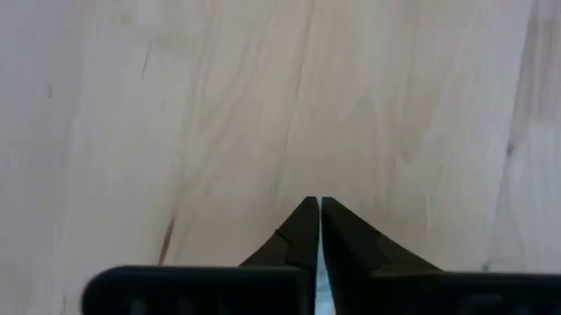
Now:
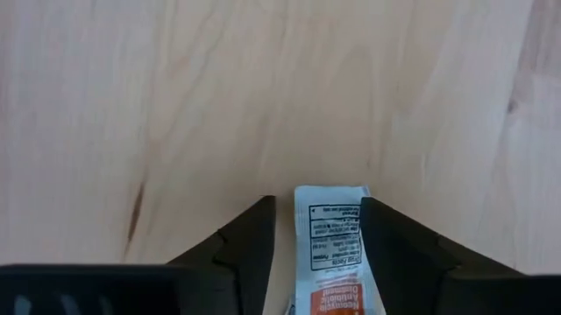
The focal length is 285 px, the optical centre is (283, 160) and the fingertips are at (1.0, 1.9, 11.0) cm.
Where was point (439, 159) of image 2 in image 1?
[443, 198]
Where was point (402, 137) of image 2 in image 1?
[406, 178]
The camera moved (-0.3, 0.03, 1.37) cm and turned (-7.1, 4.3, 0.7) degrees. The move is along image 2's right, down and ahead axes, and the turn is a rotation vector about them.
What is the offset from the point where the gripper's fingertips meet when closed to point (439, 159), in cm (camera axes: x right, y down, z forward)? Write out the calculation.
In image 1: (443, 198)
Lens distortion: small
Without the rotation = (443, 198) rotated by (7.1, -4.3, -0.7) degrees = (415, 160)
Shift in x = 415 - 439 = -24 px
Pixels from centre = 415 - 283 = 132 px
Depth = (focal length × move right - pixels from centre × move ahead) / shift = (285 × (-0.3) - 132 × 1.37) / (-24) = (-85.5 - 180.84) / (-24) = -266.34 / (-24) = 11.1 cm
Right of the camera = (x - centre x) × depth / focal length = (439 - 283) × 11.1 / 285 = 6.1 cm
Down from the camera = (y - centre y) × depth / focal length = (159 - 160) × 11.1 / 285 = 0.0 cm
From the fingertips = (right, down, depth) - fingertips = (6.1, 0.0, 11.1) - (1.0, 1.9, 11.0) = (5.1, -1.9, 0.1) cm
Between the fingers? no
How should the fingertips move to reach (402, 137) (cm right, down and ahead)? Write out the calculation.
In image 1: (406, 178)
Lens distortion: small
Without the rotation = (406, 178) rotated by (7.1, -4.3, -0.7) degrees = (381, 141)
Shift in x = 381 - 402 = -21 px
Pixels from centre = 381 - 283 = 98 px
Depth = (focal length × move right - pixels from centre × move ahead) / shift = (285 × (-0.3) - 98 × 1.37) / (-21) = (-85.5 - 134.26) / (-21) = -219.76 / (-21) = 10.5 cm
Right of the camera = (x - centre x) × depth / focal length = (402 - 283) × 10.5 / 285 = 4.4 cm
Down from the camera = (y - centre y) × depth / focal length = (137 - 160) × 10.5 / 285 = -0.8 cm
From the fingertips = (right, down, depth) - fingertips = (4.4, -0.8, 10.5) - (1.0, 1.9, 11.0) = (3.4, -2.7, -0.5) cm
Between the fingers? no
